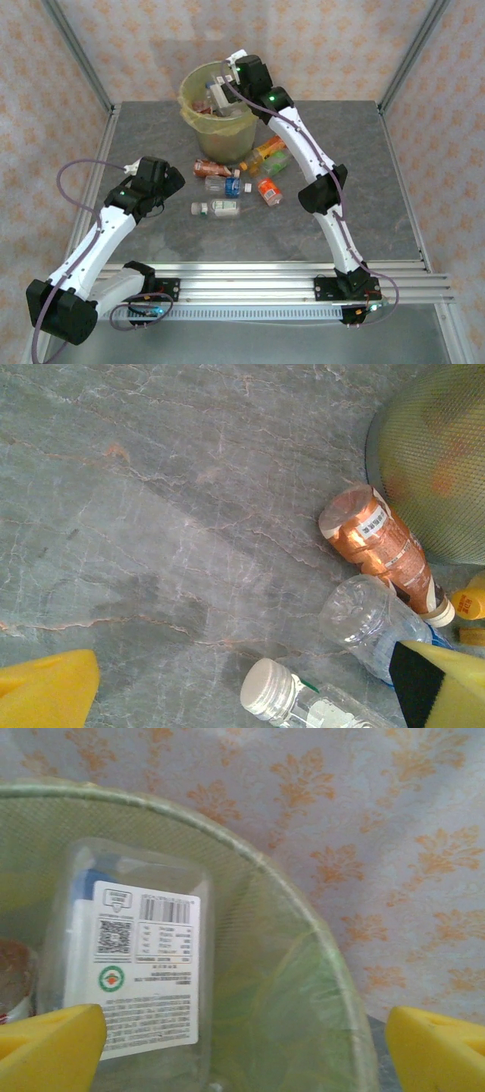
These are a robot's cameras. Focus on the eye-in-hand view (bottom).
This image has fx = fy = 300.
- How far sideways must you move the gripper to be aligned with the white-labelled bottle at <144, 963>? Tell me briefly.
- Estimate: 2 inches to the left.
